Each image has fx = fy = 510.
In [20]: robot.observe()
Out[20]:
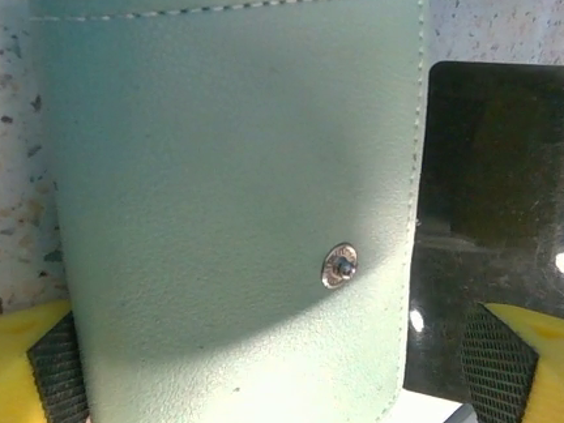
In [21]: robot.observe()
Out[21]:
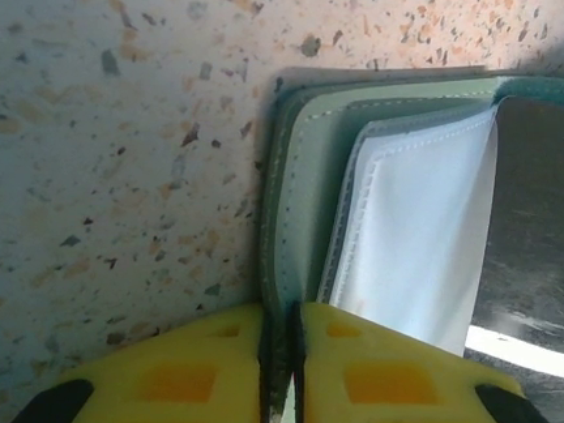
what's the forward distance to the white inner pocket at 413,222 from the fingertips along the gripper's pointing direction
About 1.7 centimeters along the axis.
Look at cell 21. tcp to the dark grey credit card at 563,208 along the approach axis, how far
Around 3.3 centimeters forward.
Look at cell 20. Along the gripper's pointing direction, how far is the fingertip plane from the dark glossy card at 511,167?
The dark glossy card at 511,167: 2.3 centimeters.
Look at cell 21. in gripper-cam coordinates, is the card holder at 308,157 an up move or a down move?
The answer is up.
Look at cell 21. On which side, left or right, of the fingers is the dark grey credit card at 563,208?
Hmm, right.
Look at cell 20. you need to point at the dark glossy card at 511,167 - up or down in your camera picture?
That's a move up.
